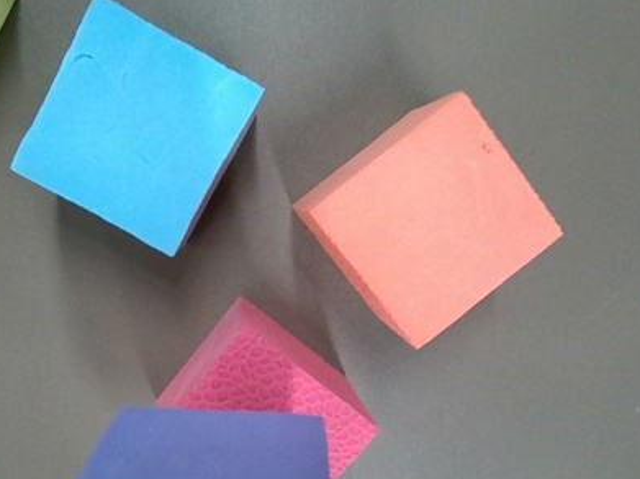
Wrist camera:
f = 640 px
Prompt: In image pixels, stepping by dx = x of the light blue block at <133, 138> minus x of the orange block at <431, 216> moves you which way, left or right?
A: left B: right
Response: A: left

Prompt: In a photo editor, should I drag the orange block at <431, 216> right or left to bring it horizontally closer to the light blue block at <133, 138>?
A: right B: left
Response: B: left

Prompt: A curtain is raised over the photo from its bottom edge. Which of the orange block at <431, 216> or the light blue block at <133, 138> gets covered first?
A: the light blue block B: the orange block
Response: B: the orange block

